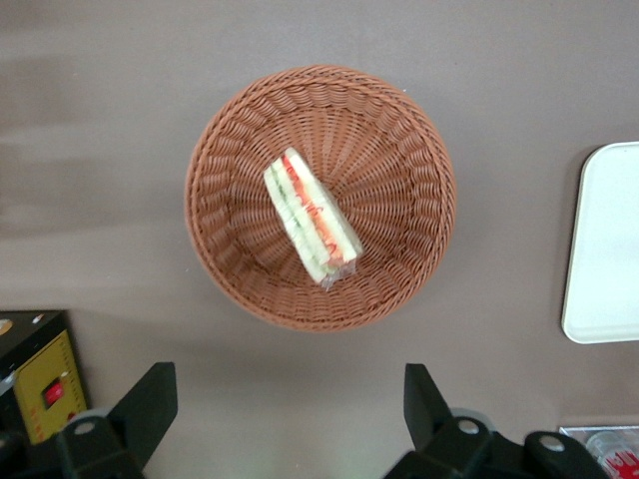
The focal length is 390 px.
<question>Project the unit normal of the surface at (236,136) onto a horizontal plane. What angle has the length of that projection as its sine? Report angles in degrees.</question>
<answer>63</answer>
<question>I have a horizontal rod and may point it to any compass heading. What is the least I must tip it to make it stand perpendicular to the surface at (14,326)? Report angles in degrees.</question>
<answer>0</answer>
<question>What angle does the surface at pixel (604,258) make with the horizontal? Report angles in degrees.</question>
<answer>0</answer>
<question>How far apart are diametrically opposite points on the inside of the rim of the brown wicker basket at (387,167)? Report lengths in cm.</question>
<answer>27.2</answer>
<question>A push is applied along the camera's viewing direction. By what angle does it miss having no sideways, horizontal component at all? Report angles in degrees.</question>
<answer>17</answer>
